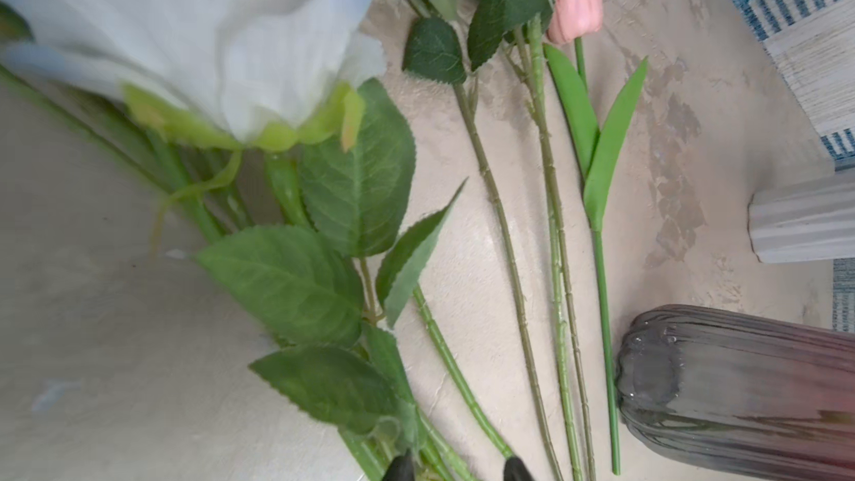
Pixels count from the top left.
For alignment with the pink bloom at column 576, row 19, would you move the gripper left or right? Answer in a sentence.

The lateral correction needed for the pink bloom at column 576, row 19 is to the right.

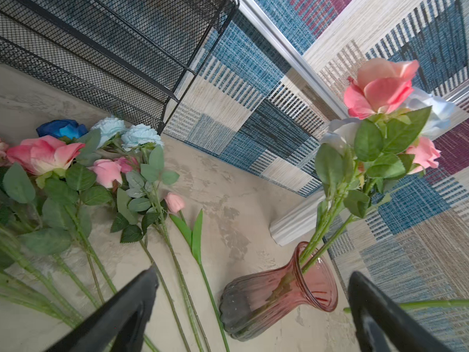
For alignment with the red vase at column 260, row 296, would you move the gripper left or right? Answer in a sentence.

The lateral correction needed for the red vase at column 260, row 296 is to the right.

